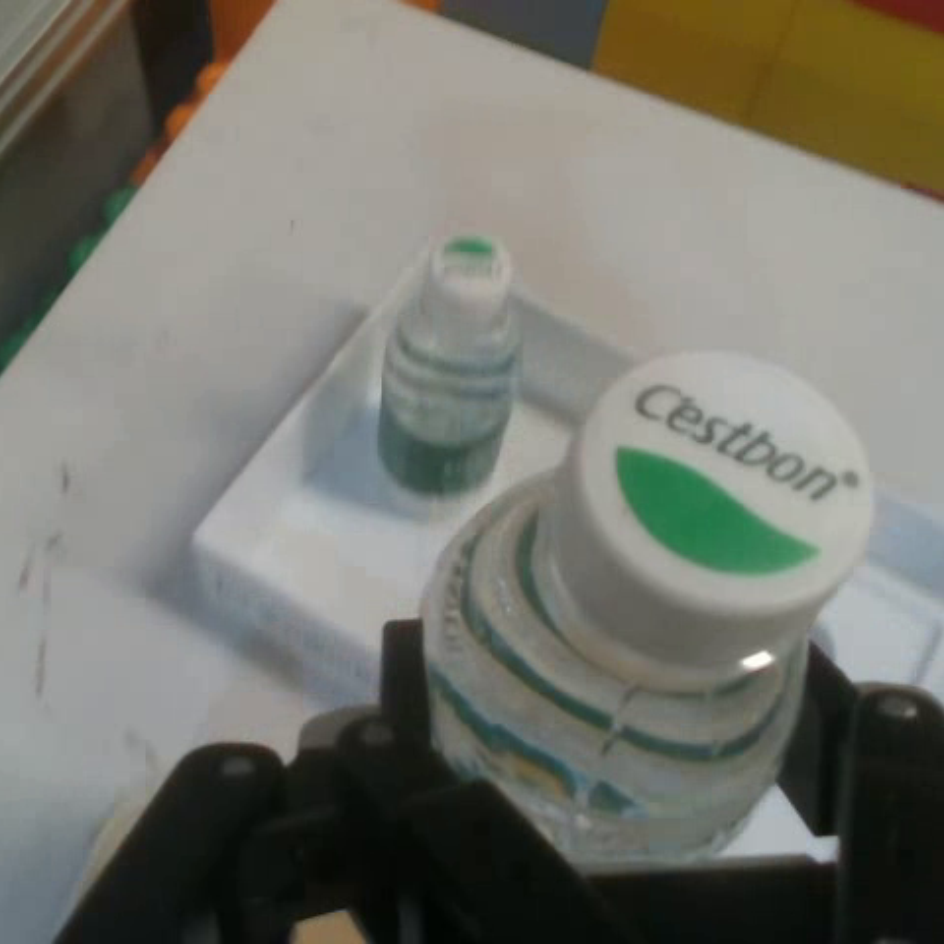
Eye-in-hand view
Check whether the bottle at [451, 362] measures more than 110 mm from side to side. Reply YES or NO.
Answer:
NO
